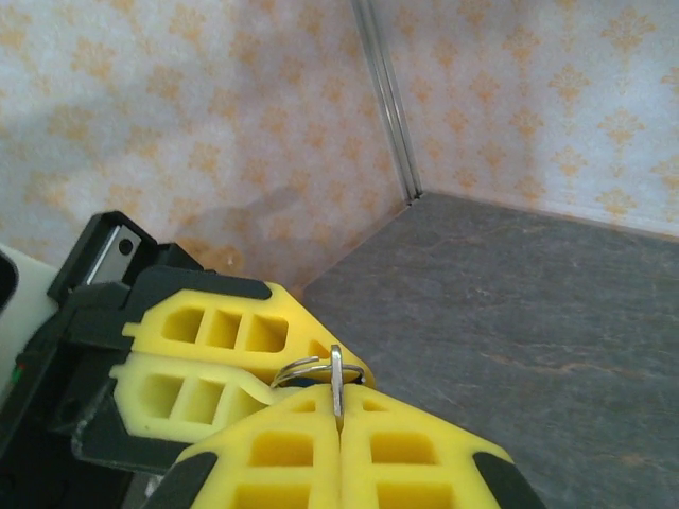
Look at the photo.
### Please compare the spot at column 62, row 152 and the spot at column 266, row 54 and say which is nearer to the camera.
It looks like the spot at column 62, row 152 is nearer.

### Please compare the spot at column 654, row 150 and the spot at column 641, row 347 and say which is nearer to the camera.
It looks like the spot at column 641, row 347 is nearer.

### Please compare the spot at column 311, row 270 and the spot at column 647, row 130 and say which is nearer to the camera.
It looks like the spot at column 647, row 130 is nearer.

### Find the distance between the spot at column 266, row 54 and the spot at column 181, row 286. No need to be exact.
Estimated: 0.68 m.

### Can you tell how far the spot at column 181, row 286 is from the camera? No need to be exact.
Depth: 0.12 m.

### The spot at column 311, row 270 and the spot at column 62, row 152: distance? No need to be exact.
It's about 0.48 m.

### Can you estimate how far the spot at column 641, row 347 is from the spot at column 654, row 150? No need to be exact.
It comes to 0.28 m.

